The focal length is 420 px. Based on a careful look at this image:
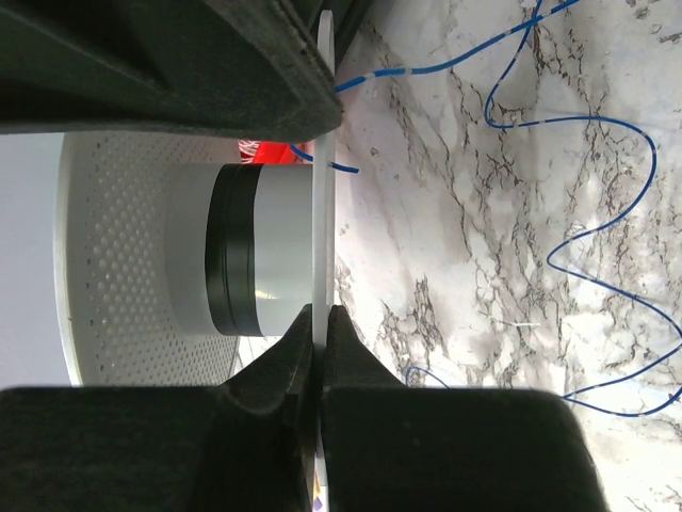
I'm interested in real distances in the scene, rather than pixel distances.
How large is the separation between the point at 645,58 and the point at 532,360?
194 millimetres

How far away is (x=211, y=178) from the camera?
6.86 inches

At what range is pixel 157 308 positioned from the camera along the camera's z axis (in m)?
0.16

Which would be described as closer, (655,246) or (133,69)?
(133,69)

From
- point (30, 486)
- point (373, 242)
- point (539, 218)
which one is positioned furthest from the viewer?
point (373, 242)

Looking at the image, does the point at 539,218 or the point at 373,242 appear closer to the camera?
the point at 539,218

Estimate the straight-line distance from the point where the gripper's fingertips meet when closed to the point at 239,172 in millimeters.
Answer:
73

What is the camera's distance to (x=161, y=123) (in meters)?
0.08

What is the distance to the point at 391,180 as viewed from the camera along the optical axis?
0.31 m

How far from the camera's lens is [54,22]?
6.1 cm

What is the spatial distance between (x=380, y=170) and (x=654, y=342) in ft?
0.67

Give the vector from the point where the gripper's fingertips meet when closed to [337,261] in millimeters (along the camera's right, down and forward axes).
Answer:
(0, -18, 241)

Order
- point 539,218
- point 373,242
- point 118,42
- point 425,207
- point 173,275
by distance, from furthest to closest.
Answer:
point 373,242
point 425,207
point 539,218
point 173,275
point 118,42

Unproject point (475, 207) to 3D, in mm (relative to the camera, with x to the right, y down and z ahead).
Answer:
(87, -35, 275)

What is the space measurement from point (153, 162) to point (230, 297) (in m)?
0.06

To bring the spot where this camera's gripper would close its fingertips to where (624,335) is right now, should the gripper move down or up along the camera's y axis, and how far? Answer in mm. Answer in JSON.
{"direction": "down", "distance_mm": 25}

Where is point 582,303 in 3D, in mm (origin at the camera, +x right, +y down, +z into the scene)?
(146, 26, 255)

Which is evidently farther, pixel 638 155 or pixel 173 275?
pixel 638 155

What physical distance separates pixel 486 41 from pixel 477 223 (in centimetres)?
10.9

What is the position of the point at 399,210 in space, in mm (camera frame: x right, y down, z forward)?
(42, -38, 319)

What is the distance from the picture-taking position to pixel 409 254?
0.33m

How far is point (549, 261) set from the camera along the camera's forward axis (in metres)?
0.26

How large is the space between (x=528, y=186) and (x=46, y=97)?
238mm

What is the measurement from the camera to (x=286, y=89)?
0.08 m

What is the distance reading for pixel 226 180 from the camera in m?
0.17

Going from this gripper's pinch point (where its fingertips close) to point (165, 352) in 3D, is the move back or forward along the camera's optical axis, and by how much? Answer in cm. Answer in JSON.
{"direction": "forward", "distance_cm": 1.9}

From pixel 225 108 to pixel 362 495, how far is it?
75mm
